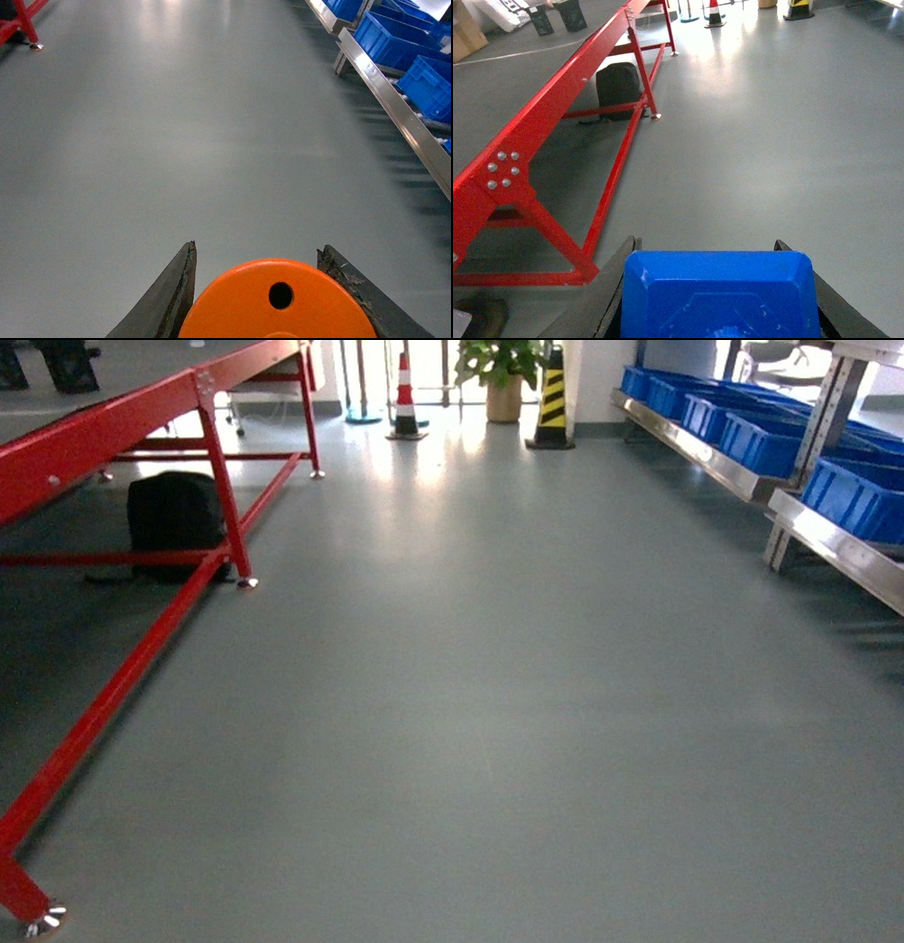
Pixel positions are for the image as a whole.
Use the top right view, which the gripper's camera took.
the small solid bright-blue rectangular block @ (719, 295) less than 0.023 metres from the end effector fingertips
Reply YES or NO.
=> NO
